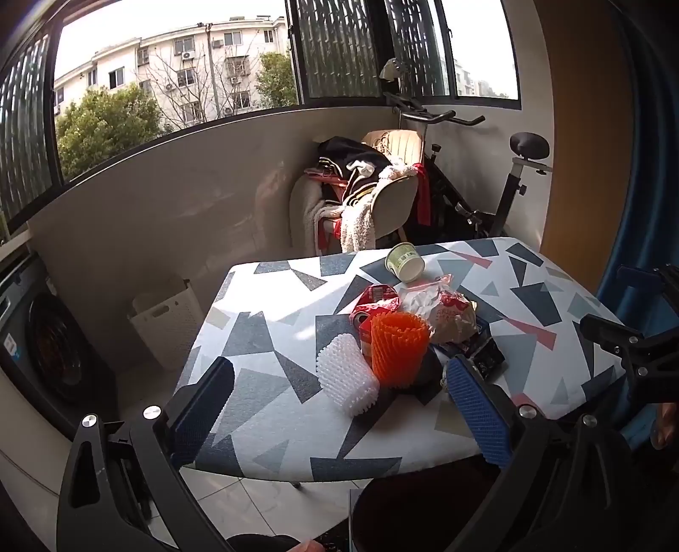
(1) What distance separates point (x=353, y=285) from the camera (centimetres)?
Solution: 61.9 centimetres
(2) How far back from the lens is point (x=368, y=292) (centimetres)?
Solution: 51.3 centimetres
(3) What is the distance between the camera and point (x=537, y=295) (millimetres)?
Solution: 481 millimetres
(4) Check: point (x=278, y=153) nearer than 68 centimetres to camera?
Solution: No
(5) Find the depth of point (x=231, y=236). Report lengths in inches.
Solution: 48.6 inches
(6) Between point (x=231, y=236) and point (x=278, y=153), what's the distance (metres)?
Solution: 0.492 metres
